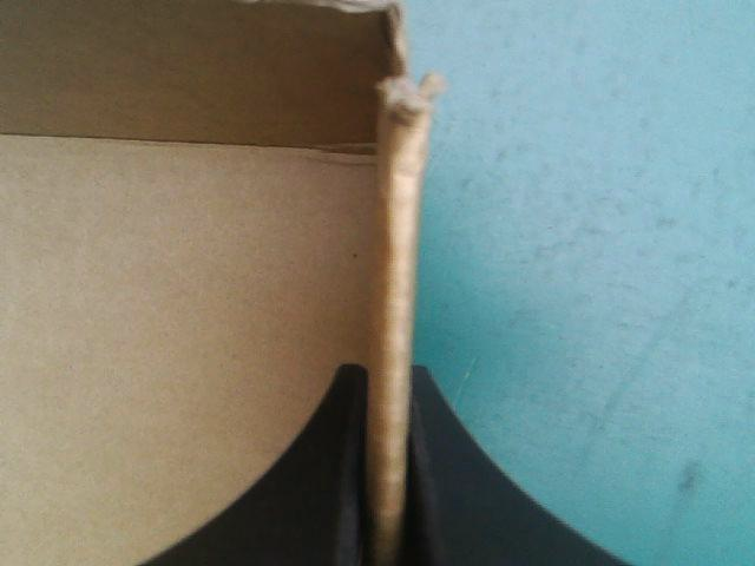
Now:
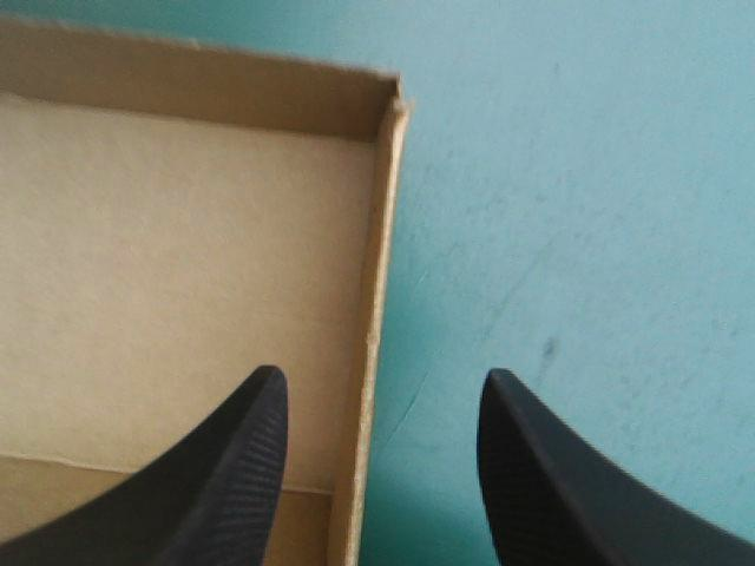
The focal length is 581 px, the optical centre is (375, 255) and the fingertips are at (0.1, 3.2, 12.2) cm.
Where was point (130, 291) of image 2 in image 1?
[7, 428]
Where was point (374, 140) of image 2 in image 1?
[370, 150]
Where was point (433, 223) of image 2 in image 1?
[480, 278]
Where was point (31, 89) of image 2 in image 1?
out of view
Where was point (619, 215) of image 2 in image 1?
out of view
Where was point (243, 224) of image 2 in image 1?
[167, 304]
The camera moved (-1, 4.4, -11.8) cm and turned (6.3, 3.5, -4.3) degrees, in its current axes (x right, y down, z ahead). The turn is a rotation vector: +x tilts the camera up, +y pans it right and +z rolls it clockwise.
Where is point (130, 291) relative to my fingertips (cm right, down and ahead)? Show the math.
Match in image 1: (7, 428)
Lens distortion: small
With the camera's turn undone = (7, 428) rotated by (-6.3, -3.5, 4.3) degrees = (-76, 477)
Disparity in x = -76 - 130 = -206 px
Pixels from centre = -76 - 375 = -451 px
Depth = (focal length * move right - pixels from centre * move ahead) / disparity = (581 * (-1) - (-451) * (-11.8)) / (-206) = (-581 - 5321.8) / (-206) = -5902.8 / (-206) = 28.7 cm
Right of the camera = (x - centre x) * depth / focal length = (130 - 375) * 28.7 / 581 = -12.1 cm
Down from the camera = (y - centre y) * depth / focal length = (291 - 255) * 28.7 / 581 = 1.8 cm
Offset = (right, down, depth) - fingertips = (-12.1, 1.8, 28.7) - (0.1, 3.2, 12.2) = (-12.2, -1.4, 16.5) cm
Between the fingers? no
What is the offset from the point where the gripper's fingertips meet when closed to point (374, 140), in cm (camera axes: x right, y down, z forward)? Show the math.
Match in image 1: (370, 150)
Lens distortion: small
With the camera's turn undone = (370, 150) rotated by (-6.3, -3.5, 4.3) degrees = (340, 213)
Disparity in y = 213 - 140 = 73 px
Pixels from centre = 213 - 255 = -42 px
Depth = (focal length * move down - pixels from centre * move ahead) / disparity = (581 * 4.4 - (-42) * (-11.8)) / 73 = (2556.4 - 495.6) / 73 = 2060.8 / 73 = 28.2 cm
Right of the camera = (x - centre x) * depth / focal length = (374 - 375) * 28.2 / 581 = 0.0 cm
Down from the camera = (y - centre y) * depth / focal length = (140 - 255) * 28.2 / 581 = -5.6 cm
Offset = (right, down, depth) - fingertips = (0.0, -5.6, 28.2) - (0.1, 3.2, 12.2) = (-0.1, -8.8, 16.0) cm
Between the fingers? no
